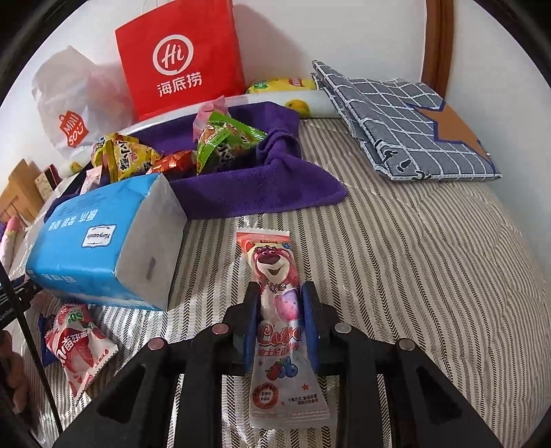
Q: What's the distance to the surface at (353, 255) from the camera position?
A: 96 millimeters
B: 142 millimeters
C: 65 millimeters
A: B: 142 millimeters
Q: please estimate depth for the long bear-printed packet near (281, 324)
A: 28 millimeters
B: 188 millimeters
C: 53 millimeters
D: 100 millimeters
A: D: 100 millimeters
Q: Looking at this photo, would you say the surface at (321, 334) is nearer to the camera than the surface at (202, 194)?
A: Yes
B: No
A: A: Yes
